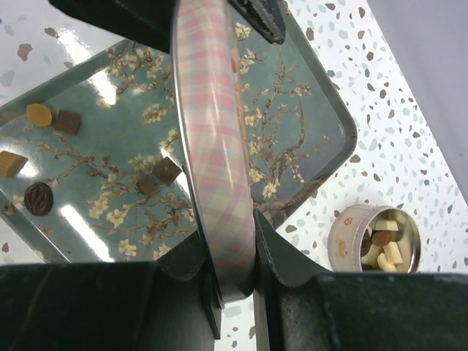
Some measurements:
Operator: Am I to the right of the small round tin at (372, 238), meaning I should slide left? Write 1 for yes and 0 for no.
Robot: 0
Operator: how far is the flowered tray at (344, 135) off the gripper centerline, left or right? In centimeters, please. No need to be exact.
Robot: 17 cm to the right.
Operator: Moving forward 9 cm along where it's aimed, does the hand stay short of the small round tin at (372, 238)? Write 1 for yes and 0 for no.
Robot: 1
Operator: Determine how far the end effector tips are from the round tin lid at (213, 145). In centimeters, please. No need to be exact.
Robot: Roughly 8 cm.
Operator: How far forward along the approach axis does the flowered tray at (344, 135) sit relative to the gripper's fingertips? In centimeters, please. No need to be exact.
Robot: Roughly 28 cm.
